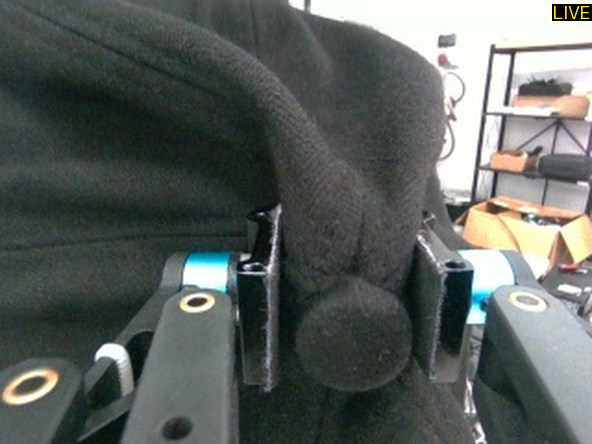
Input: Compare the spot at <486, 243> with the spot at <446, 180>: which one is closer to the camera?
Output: spot at <486, 243>
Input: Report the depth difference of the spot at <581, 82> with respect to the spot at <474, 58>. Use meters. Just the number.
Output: -0.41
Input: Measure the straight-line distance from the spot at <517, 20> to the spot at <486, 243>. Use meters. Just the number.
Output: 1.51
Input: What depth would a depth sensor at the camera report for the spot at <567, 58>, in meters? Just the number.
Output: 2.48
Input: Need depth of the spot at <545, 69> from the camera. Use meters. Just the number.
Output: 2.58
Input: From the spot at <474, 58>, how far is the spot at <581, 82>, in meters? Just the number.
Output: 0.70
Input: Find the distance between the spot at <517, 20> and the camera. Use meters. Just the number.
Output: 2.61
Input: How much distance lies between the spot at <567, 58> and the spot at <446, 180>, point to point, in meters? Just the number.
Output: 1.08
